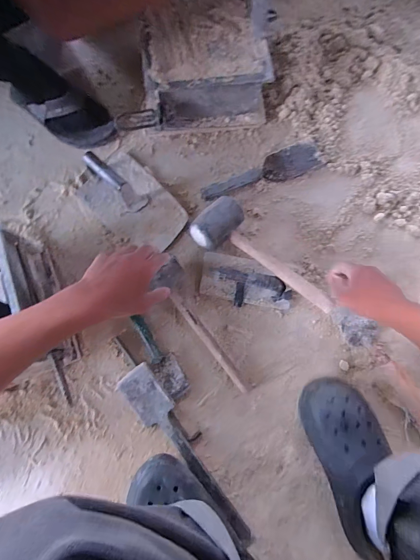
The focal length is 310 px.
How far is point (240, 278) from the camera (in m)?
0.558
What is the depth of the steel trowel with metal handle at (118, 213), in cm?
62.6
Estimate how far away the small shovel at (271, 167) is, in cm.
65.1
